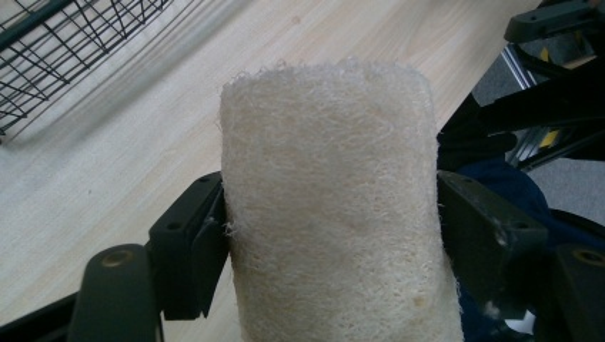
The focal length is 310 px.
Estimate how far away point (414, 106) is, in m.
0.073
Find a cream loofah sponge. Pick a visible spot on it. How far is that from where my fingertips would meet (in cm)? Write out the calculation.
Where the fingertips would meet: at (330, 188), depth ≈ 11.2 cm
Cream loofah sponge: at (336, 207), depth ≈ 7.1 cm
Ahead = object depth - fingertip depth = 7.1 - 11.2 = -4.1 cm
Right of the fingertips ≈ -0.3 cm
Down from the fingertips ≈ 0.2 cm
Total distance = √(ahead² + right² + down²) = √((-4.1)² + (-0.3)² + 0.2²) = 4.1 cm
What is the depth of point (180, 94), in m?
0.191
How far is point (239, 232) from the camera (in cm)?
7.9
